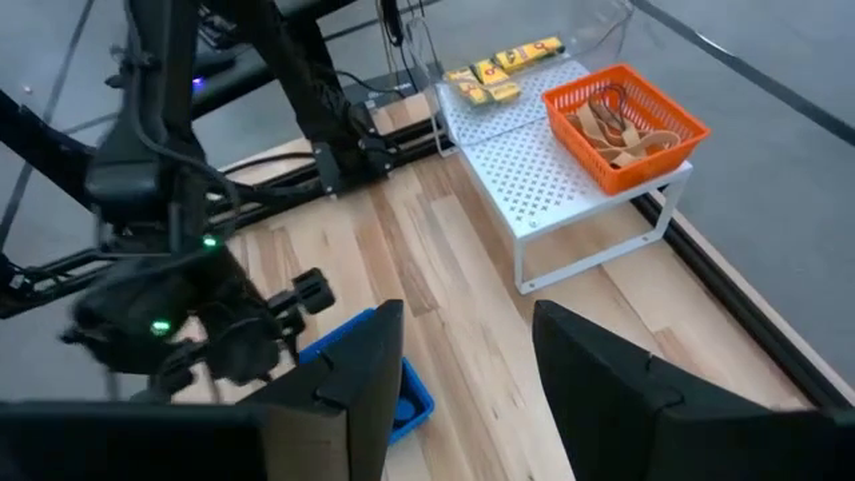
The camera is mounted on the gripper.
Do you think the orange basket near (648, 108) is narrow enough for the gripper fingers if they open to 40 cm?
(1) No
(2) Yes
(2) Yes
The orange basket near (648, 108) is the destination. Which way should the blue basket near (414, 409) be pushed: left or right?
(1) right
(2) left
(1) right
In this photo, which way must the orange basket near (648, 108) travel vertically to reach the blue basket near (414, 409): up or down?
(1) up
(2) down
(2) down
